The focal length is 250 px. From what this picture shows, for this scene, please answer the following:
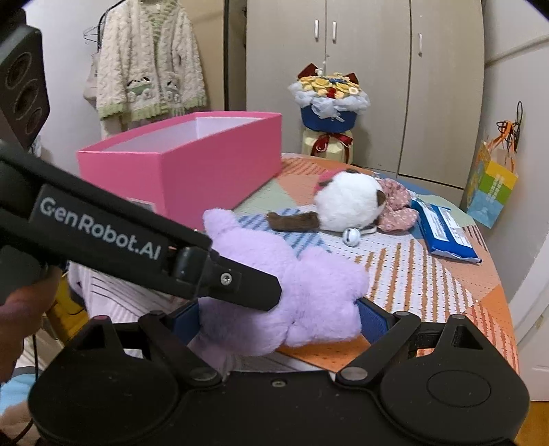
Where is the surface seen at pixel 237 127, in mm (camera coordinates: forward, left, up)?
(295, 49, 144)

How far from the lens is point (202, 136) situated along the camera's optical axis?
0.499 meters

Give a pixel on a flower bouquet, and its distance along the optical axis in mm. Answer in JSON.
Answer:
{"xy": [328, 103], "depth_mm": 700}

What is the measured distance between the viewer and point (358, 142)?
0.996 meters

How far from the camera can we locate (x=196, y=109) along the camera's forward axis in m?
1.163

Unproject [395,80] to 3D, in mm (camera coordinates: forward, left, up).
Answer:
(794, -475, 652)

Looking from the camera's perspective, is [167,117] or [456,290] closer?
[456,290]

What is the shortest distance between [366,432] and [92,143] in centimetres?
179.8

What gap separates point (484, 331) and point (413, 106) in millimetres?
983

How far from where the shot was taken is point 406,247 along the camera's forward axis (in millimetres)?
282

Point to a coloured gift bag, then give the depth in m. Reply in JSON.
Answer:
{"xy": [491, 185], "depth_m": 0.528}

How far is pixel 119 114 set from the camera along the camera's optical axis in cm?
81.4

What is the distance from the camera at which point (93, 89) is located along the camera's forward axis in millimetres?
1006

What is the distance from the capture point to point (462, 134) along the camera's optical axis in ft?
2.639

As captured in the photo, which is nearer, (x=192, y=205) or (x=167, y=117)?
(x=192, y=205)

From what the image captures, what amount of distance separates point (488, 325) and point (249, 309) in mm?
236

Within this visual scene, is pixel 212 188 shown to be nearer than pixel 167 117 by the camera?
Yes

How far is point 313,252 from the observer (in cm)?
14.8

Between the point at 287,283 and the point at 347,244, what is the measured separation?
176 mm
